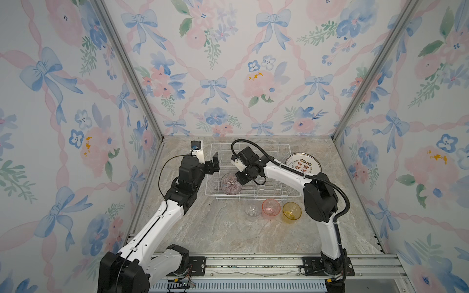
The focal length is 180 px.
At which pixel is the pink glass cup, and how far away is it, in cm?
(270, 209), 90.6 cm
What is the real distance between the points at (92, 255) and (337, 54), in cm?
133.6
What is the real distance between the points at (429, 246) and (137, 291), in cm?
93.5
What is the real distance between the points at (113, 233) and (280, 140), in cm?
103.1
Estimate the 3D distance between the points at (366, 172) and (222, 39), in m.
0.983
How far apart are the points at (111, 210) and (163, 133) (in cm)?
60.0
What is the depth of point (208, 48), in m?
0.847
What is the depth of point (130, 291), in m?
0.384
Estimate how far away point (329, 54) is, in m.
0.863
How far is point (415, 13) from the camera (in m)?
0.707
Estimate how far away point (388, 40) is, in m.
0.794
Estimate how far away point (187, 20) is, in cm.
76.4
